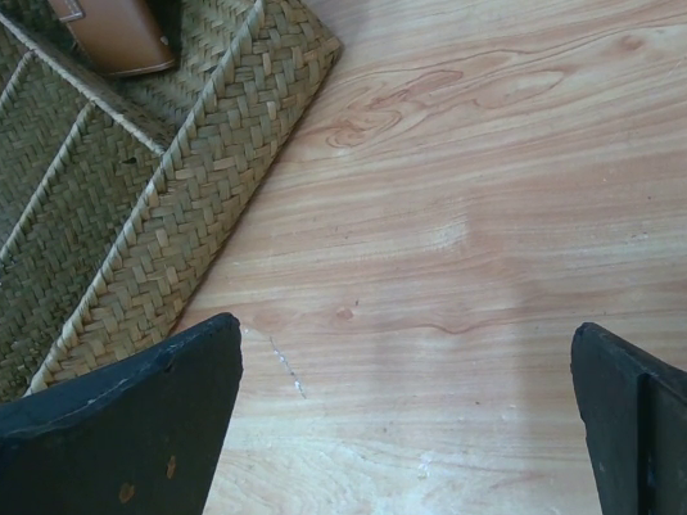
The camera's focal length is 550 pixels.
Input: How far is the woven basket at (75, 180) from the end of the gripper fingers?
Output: 0.266 m
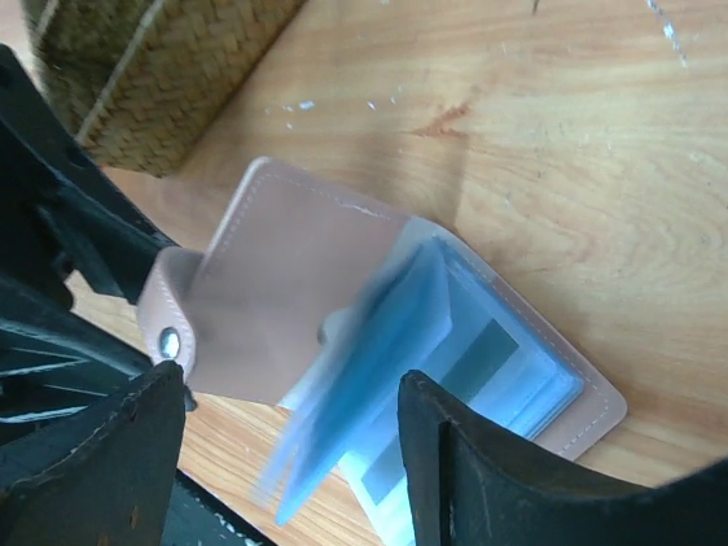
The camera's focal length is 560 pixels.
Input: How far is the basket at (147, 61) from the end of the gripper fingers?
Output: 0.172 m
